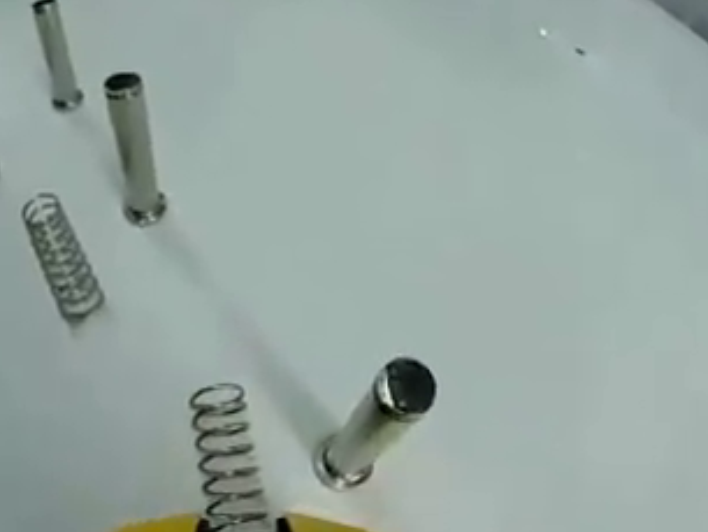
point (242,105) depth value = 224 millimetres
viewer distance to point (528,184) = 230 millimetres
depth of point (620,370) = 175 millimetres
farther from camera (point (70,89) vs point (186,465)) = point (70,89)
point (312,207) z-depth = 189 millimetres
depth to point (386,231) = 189 millimetres
